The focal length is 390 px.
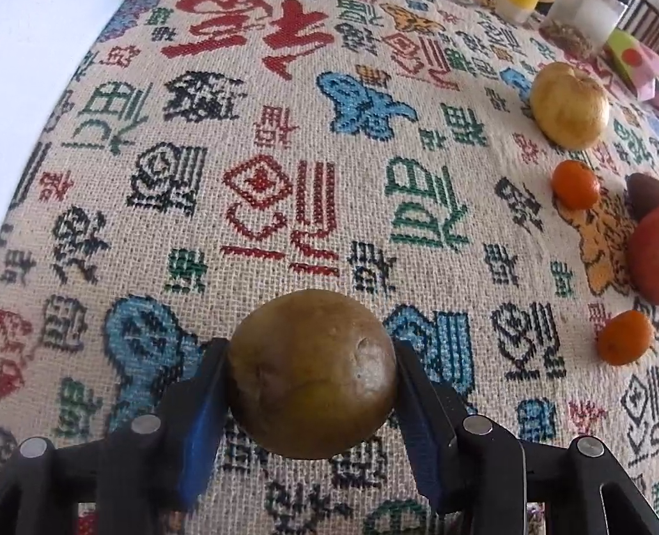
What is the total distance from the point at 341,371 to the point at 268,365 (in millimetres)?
17

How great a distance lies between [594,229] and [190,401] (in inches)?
9.84

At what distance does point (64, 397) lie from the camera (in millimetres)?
115

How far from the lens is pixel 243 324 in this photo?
0.104 metres

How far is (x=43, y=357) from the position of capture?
0.119m

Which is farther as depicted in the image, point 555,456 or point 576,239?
point 576,239

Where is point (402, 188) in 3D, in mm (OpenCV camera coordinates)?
(37, -40, 193)

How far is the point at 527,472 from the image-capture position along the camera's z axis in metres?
0.067

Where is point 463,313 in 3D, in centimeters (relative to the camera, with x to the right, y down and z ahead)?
(5.9, 2.1, 16.7)

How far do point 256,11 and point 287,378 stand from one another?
27.4 cm

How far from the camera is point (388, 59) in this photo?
24.8 centimetres

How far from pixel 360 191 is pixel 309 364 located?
116 millimetres

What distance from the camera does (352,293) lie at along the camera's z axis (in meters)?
0.161

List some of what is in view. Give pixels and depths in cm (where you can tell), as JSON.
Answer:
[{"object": "round brown-green fruit", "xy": [308, 331], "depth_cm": 9.3}, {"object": "yellow pear", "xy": [570, 109], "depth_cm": 21.5}, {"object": "brown pointed fruit", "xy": [649, 193]}]

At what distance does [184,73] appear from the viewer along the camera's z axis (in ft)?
0.659

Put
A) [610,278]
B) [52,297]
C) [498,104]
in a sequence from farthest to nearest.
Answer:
[498,104], [610,278], [52,297]

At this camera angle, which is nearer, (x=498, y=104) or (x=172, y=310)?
(x=172, y=310)

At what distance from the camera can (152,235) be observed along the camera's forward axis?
0.499 feet
